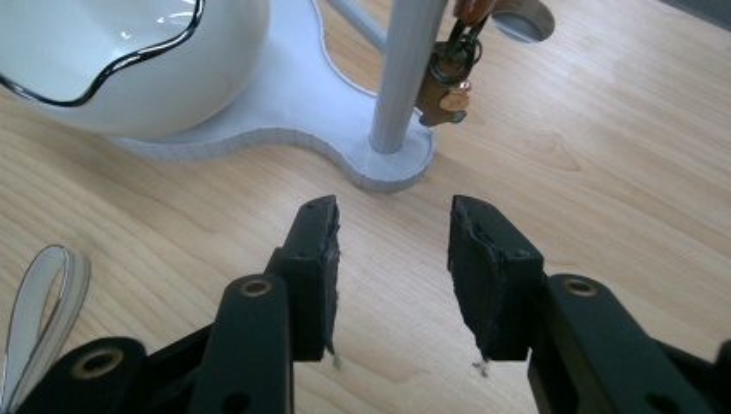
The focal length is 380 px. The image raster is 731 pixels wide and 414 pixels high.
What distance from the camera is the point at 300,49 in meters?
0.24

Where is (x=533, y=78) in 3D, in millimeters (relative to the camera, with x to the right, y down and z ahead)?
(119, -90, 263)

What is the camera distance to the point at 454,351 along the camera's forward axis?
194 millimetres

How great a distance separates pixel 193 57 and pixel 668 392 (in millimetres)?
172

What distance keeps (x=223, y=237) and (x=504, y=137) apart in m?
0.18

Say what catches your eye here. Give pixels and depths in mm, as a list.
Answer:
- padlock (443,81): 175 mm
- white stand (380,159): 217 mm

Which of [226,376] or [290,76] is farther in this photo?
[290,76]

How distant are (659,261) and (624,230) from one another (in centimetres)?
2.5

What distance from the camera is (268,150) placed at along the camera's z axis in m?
0.23

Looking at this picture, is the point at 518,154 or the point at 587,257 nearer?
the point at 587,257

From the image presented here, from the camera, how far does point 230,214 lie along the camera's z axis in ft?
0.70

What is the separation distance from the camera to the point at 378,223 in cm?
21.7

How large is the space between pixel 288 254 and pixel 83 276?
0.18 m

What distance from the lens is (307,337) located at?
76 mm

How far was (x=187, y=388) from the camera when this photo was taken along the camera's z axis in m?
0.06

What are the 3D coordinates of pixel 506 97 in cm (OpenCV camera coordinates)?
(9.7, -7.5, 25.5)

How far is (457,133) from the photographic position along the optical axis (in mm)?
242

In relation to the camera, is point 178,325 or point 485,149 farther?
point 485,149
